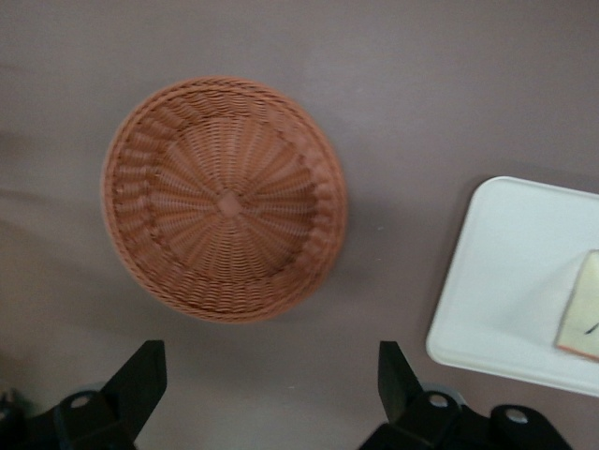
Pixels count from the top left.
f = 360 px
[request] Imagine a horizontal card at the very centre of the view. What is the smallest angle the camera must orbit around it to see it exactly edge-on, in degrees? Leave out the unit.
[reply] 76
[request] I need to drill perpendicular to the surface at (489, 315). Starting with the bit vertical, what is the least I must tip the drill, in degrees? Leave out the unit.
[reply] 0
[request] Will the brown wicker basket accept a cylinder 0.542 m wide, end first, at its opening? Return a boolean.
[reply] false
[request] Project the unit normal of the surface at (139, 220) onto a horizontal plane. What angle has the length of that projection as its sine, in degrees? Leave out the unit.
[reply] 51
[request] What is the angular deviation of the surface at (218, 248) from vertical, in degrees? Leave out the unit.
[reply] 87
